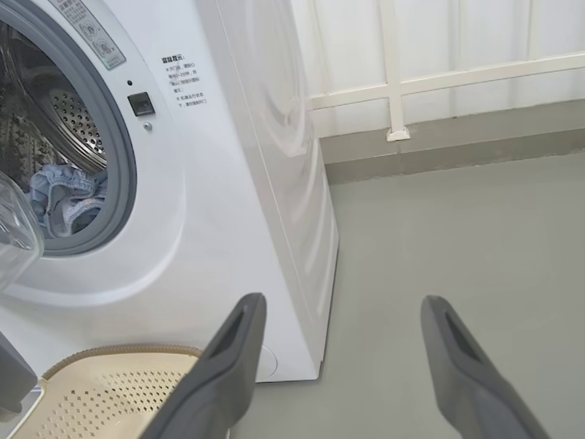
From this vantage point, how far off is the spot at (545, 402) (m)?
Approximately 0.460 meters
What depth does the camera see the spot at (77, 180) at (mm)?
Approximately 528 millimeters
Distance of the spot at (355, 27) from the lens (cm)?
Approximately 107.1 centimeters
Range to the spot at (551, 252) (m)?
Approximately 0.704 meters
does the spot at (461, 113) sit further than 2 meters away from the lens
No
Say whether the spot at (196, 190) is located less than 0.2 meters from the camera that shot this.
No
